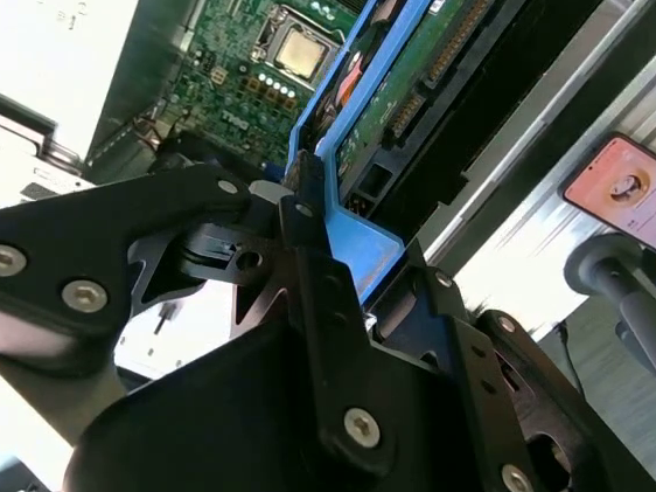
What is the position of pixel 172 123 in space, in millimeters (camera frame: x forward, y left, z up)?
(425, 146, 115)

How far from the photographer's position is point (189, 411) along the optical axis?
6.2cm

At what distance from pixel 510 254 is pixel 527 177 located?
254mm

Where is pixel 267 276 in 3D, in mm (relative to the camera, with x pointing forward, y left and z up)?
(109, 14, -7)

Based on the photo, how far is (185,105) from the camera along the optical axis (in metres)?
0.419

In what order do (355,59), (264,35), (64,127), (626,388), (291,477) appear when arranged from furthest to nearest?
(626,388) > (264,35) > (64,127) > (355,59) > (291,477)

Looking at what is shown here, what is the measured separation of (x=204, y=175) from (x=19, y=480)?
232.5cm

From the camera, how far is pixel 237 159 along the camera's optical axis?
0.395 metres

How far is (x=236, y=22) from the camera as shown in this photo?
15.05 inches

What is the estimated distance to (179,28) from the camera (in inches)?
14.96

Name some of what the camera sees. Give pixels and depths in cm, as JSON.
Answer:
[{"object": "blue carrier", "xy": [346, 233], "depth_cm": 13.3}]

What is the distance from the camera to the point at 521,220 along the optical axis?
49.9 centimetres

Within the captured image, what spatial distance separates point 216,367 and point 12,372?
0.092ft

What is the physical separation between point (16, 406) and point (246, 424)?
0.031 meters

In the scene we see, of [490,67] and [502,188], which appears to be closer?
[490,67]

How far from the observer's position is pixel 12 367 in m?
0.063

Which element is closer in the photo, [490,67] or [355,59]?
[490,67]

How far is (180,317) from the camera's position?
22.74 inches
